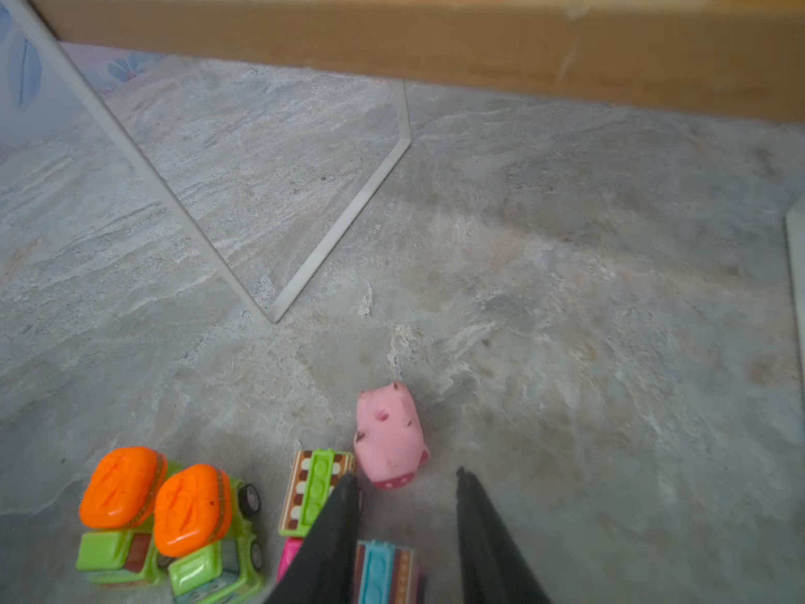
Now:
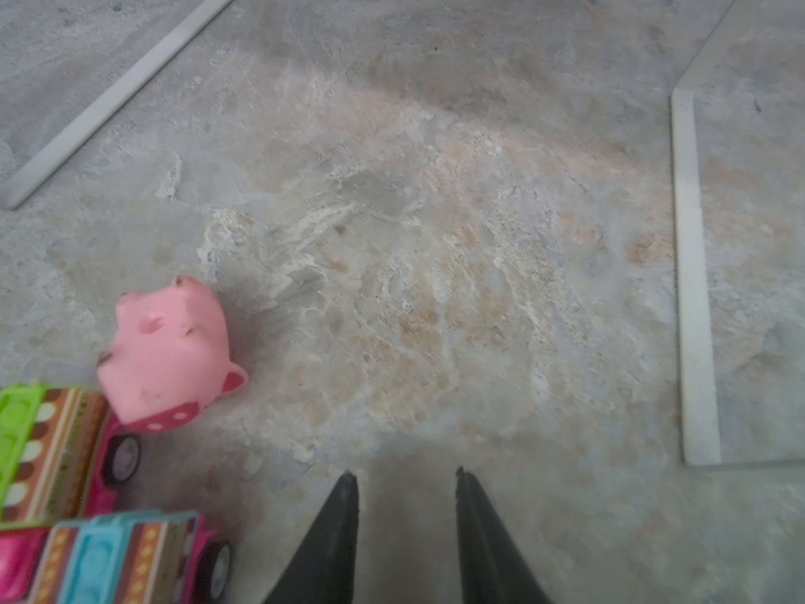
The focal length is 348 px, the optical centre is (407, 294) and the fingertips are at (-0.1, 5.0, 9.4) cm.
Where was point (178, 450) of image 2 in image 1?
[385, 503]
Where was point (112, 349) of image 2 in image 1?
[362, 430]
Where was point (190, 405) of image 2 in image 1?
[410, 474]
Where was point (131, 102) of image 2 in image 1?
[337, 246]
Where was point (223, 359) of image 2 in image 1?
[421, 442]
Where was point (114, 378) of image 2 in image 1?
[367, 450]
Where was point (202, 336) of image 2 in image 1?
[415, 426]
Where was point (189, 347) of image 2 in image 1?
[410, 434]
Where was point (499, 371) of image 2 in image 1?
[628, 473]
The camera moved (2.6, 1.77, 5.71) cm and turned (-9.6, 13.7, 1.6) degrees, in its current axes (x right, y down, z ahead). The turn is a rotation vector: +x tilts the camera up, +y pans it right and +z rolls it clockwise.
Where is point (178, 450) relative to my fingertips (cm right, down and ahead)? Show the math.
In image 1: (385, 503)
Lens distortion: small
Without the rotation = (385, 503) rotated by (9.6, -13.7, -1.6) degrees = (309, 438)
Parallax in x = 309 - 178 = 131 px
Pixels from centre = 309 - 407 = -98 px
Depth = (focal length × move right - pixels from centre × move ahead) / parallax = (348 × 2.6 - (-98) × 5.71) / 131 = (904.8 - (-559.58)) / 131 = 1464.38 / 131 = 11.2 cm
Right of the camera ≈ -7.4 cm
Down from the camera ≈ 4.7 cm
Offset = (right, down, depth) - fingertips = (-7.4, 4.7, 11.2) - (-0.1, 5.0, 9.4) = (-7.3, -0.3, 1.8) cm
Between the fingers? no
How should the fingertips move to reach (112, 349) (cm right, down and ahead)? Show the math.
In image 1: (362, 430)
Lens distortion: small
Without the rotation = (362, 430) rotated by (9.6, -13.7, -1.6) degrees = (281, 374)
Parallax in x = 281 - 112 = 169 px
Pixels from centre = 281 - 407 = -126 px
Depth = (focal length × move right - pixels from centre × move ahead) / parallax = (348 × 2.6 - (-126) × 5.71) / 169 = (904.8 - (-719.46)) / 169 = 1624.26 / 169 = 9.6 cm
Right of the camera = (x - centre x) × depth / focal length = (112 - 407) × 9.6 / 348 = -8.1 cm
Down from the camera = (y - centre y) × depth / focal length = (349 - 294) × 9.6 / 348 = 1.5 cm
Offset = (right, down, depth) - fingertips = (-8.1, 1.5, 9.6) - (-0.1, 5.0, 9.4) = (-8.0, -3.5, 0.2) cm
Between the fingers? no
